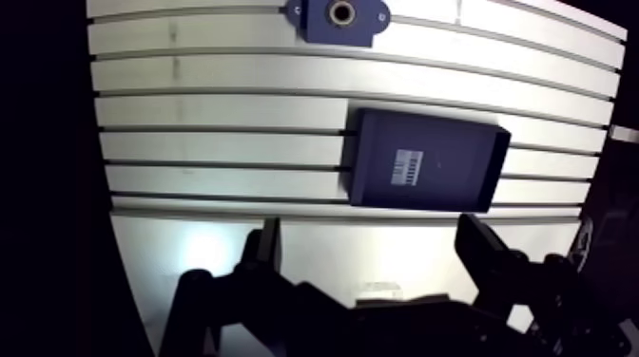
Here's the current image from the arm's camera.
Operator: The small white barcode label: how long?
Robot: I make the small white barcode label about 5.0 centimeters.
